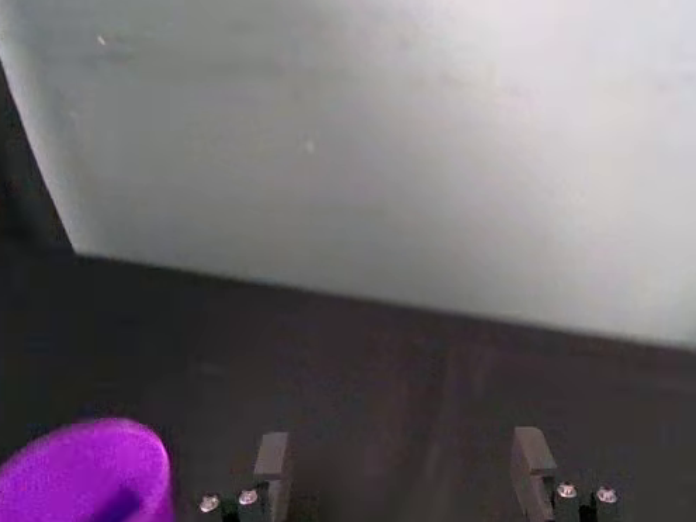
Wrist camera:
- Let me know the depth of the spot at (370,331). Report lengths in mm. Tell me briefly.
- In this image, the depth of the spot at (370,331) is roughly 430 mm.
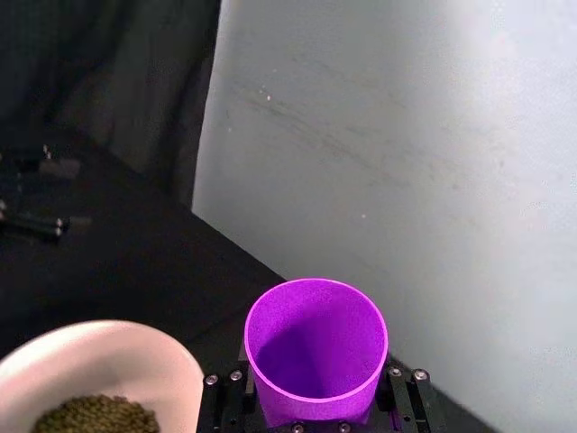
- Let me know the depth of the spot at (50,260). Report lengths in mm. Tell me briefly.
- In this image, the depth of the spot at (50,260) is roughly 416 mm.
